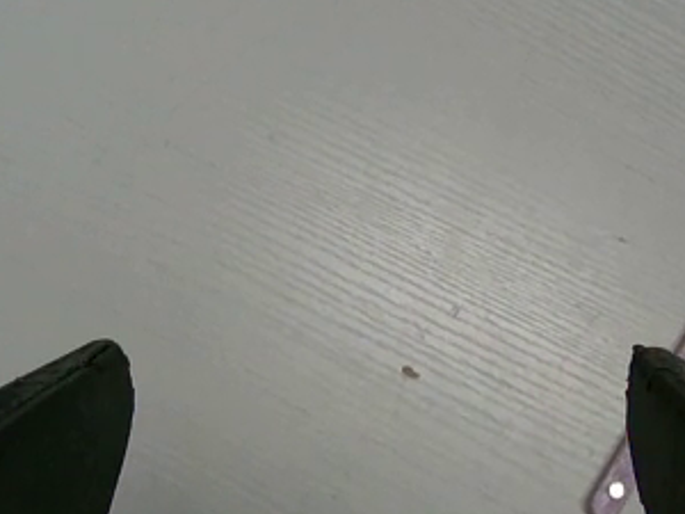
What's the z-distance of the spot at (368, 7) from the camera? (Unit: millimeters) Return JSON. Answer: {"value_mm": 368}
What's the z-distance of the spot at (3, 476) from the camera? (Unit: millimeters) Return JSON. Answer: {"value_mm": 107}
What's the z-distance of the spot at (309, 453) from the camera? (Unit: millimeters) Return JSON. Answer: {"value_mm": 336}
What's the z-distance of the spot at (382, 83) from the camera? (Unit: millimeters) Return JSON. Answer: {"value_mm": 362}
